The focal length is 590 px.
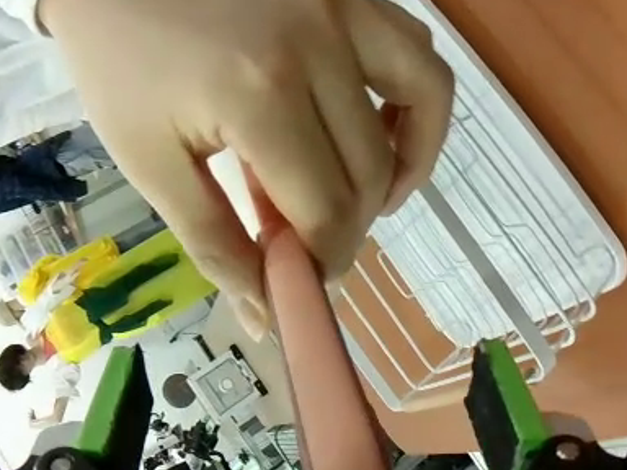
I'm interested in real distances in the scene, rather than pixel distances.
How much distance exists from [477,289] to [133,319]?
2363 millimetres

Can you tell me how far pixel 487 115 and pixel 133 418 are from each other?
44.0 cm

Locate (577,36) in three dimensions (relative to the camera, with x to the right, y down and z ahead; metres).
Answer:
(0.194, -0.144, 0.388)

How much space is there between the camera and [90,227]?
15.076 feet

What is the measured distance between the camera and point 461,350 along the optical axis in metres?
0.738

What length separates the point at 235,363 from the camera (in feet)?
7.985

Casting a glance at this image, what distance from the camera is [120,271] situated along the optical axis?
9.151ft

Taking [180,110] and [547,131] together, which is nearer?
[180,110]

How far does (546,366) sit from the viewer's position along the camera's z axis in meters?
0.382

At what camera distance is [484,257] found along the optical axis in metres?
0.400

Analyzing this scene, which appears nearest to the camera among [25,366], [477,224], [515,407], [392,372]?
[515,407]

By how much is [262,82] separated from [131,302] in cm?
271.1

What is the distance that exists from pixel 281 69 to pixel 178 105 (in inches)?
1.50

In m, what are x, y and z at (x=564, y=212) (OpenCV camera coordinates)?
(0.216, -0.017, 0.479)

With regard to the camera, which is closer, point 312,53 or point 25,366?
point 312,53

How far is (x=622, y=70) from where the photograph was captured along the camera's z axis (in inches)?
14.56

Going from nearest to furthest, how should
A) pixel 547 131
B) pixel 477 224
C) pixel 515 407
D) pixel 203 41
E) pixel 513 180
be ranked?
pixel 515 407, pixel 203 41, pixel 547 131, pixel 513 180, pixel 477 224

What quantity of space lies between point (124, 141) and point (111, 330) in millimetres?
2666

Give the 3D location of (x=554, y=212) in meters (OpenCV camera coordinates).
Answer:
(0.212, -0.018, 0.492)

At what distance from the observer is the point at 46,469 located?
10.6 cm

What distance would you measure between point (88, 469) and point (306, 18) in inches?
5.83

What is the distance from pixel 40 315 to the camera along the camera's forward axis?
2688 mm
